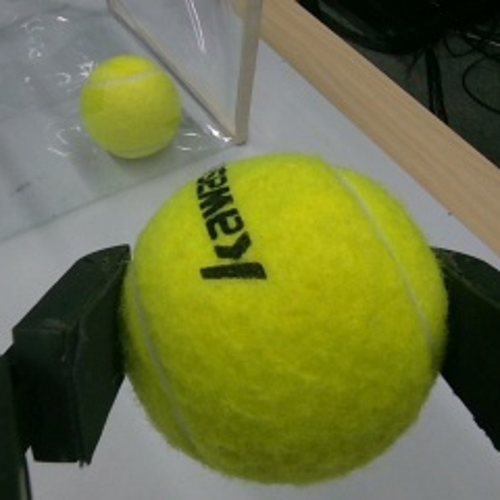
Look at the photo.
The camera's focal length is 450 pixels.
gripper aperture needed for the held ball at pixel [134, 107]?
around 2.6 inches
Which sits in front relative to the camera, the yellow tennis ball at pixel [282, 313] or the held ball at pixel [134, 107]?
the yellow tennis ball
